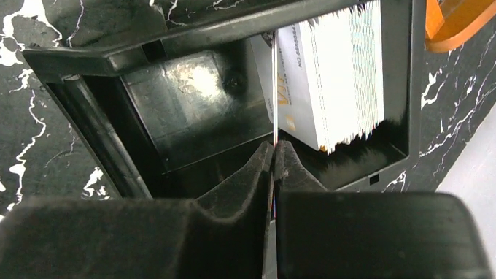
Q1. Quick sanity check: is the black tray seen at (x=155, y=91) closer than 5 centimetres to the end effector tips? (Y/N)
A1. N

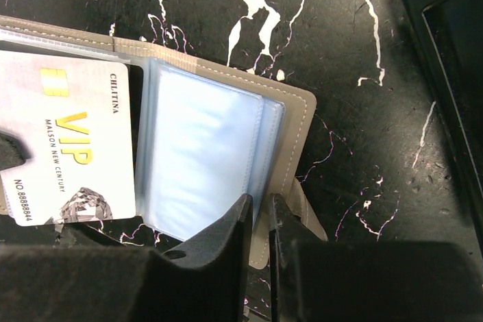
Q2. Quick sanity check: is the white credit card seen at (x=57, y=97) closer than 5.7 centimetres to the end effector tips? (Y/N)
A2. N

